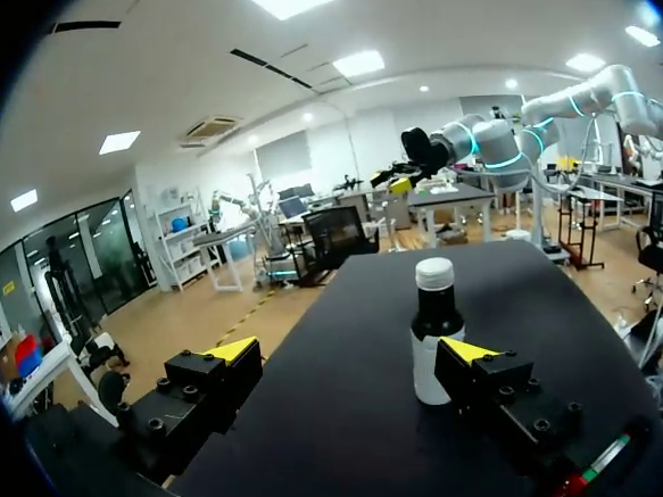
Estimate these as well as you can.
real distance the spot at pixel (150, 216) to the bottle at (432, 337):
14.6 feet.
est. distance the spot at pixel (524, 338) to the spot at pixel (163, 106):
11.4 feet.
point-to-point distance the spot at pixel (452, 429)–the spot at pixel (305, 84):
11.9 feet.
